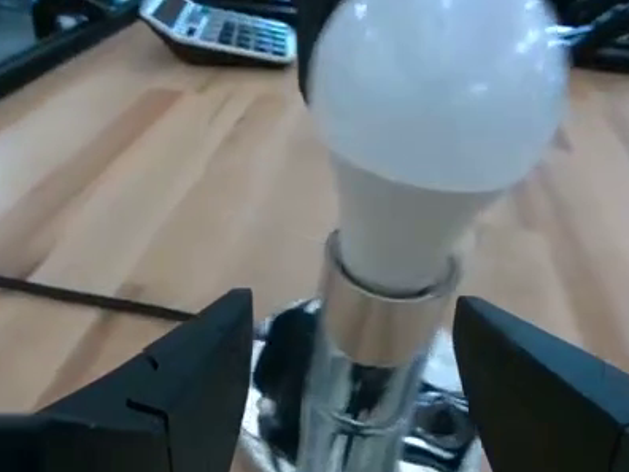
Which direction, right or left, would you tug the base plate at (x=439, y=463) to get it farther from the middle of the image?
right

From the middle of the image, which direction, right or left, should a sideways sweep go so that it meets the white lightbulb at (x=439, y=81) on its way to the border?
right

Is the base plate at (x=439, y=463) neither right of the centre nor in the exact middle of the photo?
no

